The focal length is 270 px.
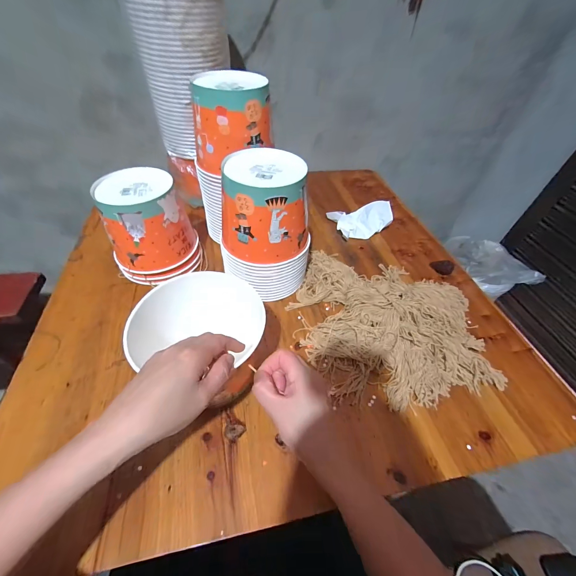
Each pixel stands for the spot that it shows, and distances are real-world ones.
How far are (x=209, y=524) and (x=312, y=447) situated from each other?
6.80 inches

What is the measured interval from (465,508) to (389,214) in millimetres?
951

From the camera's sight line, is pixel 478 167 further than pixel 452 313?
Yes

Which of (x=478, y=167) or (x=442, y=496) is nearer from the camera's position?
(x=442, y=496)

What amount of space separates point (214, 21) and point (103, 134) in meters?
0.46

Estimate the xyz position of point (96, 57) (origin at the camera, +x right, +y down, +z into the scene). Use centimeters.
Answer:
(-44.4, -53.5, 62.8)

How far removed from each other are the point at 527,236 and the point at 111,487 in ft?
5.79

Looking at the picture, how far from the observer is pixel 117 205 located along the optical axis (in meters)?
0.43

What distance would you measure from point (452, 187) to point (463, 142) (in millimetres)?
208

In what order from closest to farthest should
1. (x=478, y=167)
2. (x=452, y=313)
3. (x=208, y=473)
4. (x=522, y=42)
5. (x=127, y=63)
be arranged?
(x=208, y=473), (x=452, y=313), (x=127, y=63), (x=522, y=42), (x=478, y=167)

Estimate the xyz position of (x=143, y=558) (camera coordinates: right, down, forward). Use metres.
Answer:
(-0.158, 0.296, 0.296)

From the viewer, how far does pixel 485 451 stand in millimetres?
376

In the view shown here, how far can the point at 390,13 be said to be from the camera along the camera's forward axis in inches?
26.21

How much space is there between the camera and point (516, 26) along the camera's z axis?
706 millimetres

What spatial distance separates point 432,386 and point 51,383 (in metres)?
0.58

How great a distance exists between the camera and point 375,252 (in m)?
0.65

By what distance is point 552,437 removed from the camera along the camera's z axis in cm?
39.0

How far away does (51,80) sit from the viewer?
63.3 centimetres

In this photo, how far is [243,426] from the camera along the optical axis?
1.255ft

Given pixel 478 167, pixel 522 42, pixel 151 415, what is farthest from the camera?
pixel 478 167

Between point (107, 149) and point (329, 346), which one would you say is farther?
point (107, 149)

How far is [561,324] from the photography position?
1.24 meters

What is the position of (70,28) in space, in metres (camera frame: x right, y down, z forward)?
(-0.468, -0.561, 0.583)
